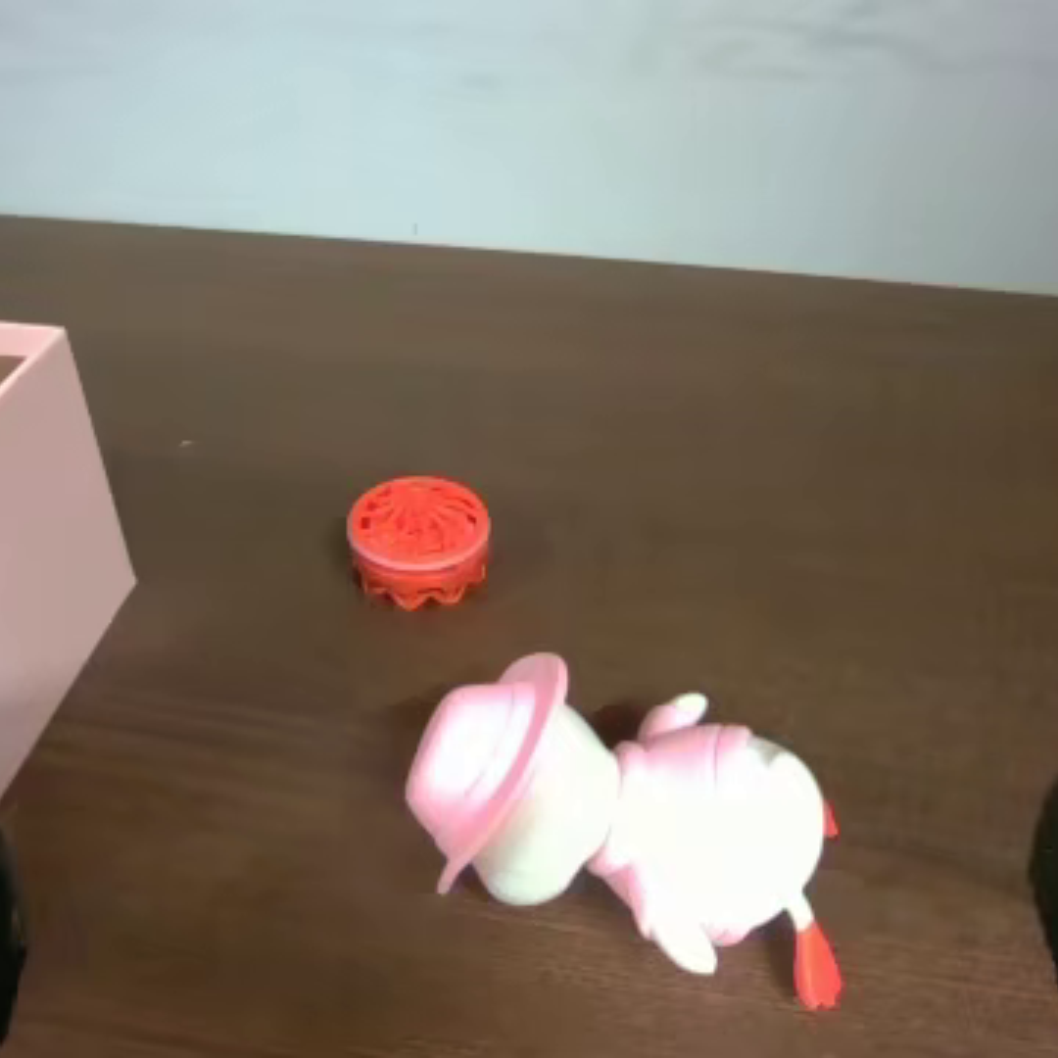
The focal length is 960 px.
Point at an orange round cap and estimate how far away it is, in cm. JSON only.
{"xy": [421, 536], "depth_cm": 34.0}
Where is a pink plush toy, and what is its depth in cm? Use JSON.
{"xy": [621, 818], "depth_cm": 23.8}
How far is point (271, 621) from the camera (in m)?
0.335
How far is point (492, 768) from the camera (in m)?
0.230
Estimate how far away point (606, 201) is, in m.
0.573
